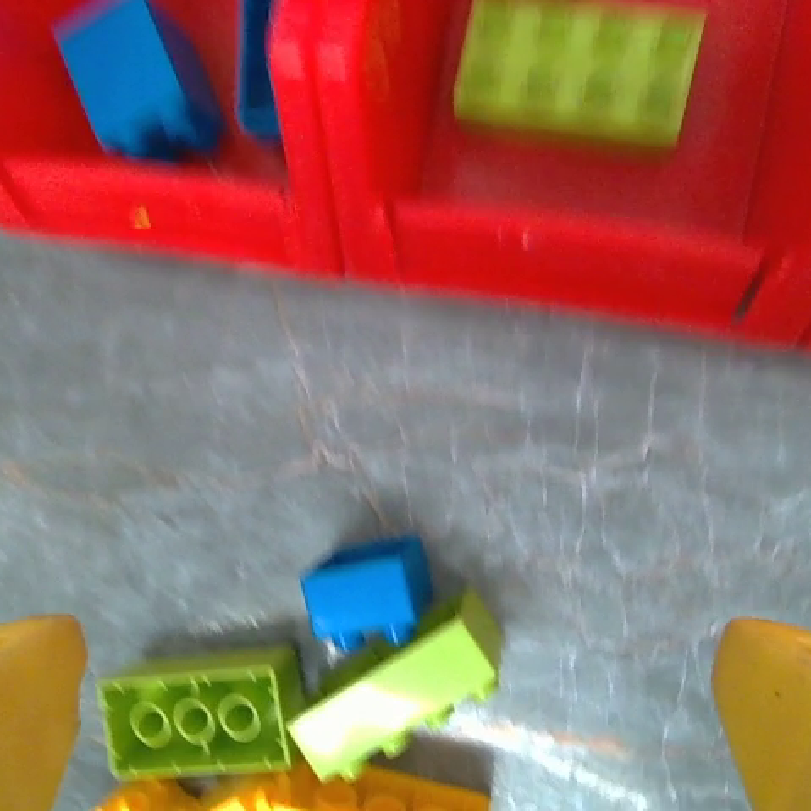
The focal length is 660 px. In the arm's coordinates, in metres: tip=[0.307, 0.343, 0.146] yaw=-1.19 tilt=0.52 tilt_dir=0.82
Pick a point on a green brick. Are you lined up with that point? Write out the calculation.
Green brick: pixel (568, 68)
Going straight down, the gripper lands at: (492, 517)
Offset right in the picture ≈ 0.024 m
Offset up in the picture ≈ 0.129 m
Picture right, in the arm's axes = (cos(yaw), sin(yaw)) = (cos(-1.19), sin(-1.19)) = (0.372, -0.928)
Picture up, in the arm's axes = (-sin(yaw), cos(yaw)) = (0.928, 0.372)
Move = offset right × picture right + offset up × picture up = 0.024 × (0.372, -0.928) + 0.129 × (0.928, 0.372) = (0.129, 0.026) m
Target = tip + move = (0.307, 0.343) + (0.129, 0.026) = (0.436, 0.369) m
Distance to move = √(0.129² + 0.026²) = 0.132 m
Lined up (within 0.02 m)? 0.132 ≥ 0.02, so no
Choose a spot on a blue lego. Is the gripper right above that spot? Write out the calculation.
Blue lego: pixel (139, 77)
Going straight down, the gripper lands at: (492, 517)
Offset right in the picture ≈ -0.101 m
Offset up in the picture ≈ 0.134 m
Picture right, in the arm's axes = (cos(yaw), sin(yaw)) = (cos(-1.19), sin(-1.19)) = (0.372, -0.928)
Picture up, in the arm's axes = (-sin(yaw), cos(yaw)) = (0.928, 0.372)
Move = offset right × picture right + offset up × picture up = -0.101 × (0.372, -0.928) + 0.134 × (0.928, 0.372) = (0.087, 0.144) m
Target = tip + move = (0.307, 0.343) + (0.087, 0.144) = (0.394, 0.487) m
Distance to move = √(0.087² + 0.144²) = 0.168 m
Lined up (within 0.02 m)? 0.168 ≥ 0.02, so no
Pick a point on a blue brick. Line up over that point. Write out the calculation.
Blue brick: pixel (259, 119)
Going straight down, the gripper lands at: (492, 517)
Offset right in the picture ≈ -0.066 m
Offset up in the picture ≈ 0.122 m
Picture right, in the arm's axes = (cos(yaw), sin(yaw)) = (cos(-1.19), sin(-1.19)) = (0.372, -0.928)
Picture up, in the arm's axes = (-sin(yaw), cos(yaw)) = (0.928, 0.372)
Move = offset right × picture right + offset up × picture up = -0.066 × (0.372, -0.928) + 0.122 × (0.928, 0.372) = (0.089, 0.107) m
Target = tip + move = (0.307, 0.343) + (0.089, 0.107) = (0.396, 0.450) m
Distance to move = √(0.089² + 0.107²) = 0.139 m
Lined up to begin with (within 0.02 m)? 0.139 ≥ 0.02, so no
